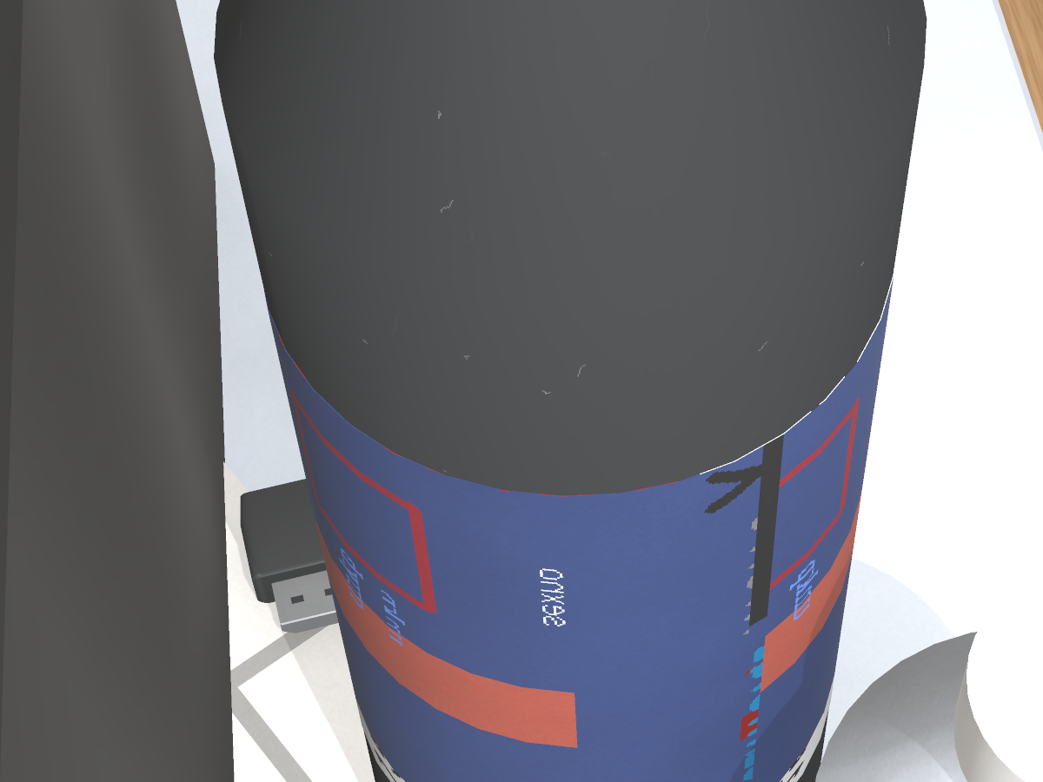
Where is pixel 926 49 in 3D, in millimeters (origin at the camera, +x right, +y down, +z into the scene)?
(87, -73, 492)

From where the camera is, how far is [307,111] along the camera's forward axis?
0.225 meters

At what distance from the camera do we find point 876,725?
0.947ft

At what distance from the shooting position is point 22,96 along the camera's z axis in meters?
0.268

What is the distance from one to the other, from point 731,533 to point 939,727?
3.6cm

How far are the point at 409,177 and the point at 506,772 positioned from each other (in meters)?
0.121

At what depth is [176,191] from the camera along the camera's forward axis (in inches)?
16.08

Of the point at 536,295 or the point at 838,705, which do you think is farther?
the point at 838,705

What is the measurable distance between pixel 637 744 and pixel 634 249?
104 mm

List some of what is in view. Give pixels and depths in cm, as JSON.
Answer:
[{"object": "plug", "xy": [287, 555], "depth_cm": 41.3}]

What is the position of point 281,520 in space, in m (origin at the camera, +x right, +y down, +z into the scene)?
(-0.044, 0.024, 0.417)

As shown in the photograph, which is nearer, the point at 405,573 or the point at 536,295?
the point at 536,295

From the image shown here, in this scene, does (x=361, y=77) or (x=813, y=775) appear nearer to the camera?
(x=361, y=77)

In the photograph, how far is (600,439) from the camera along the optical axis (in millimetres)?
244

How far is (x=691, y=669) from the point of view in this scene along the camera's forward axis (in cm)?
29.2

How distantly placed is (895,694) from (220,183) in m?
0.233

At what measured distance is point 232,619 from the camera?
41.7 centimetres

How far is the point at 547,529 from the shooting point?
0.850 ft
